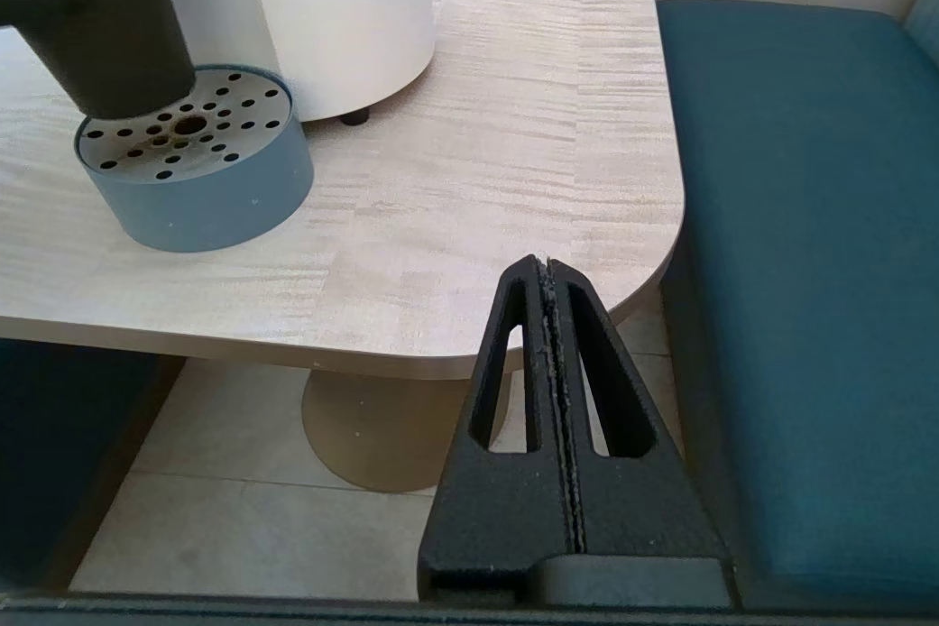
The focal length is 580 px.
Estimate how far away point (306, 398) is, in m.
1.076
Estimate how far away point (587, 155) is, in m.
0.371
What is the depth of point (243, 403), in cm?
106.8
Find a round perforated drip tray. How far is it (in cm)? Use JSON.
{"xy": [183, 142], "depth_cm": 31.1}
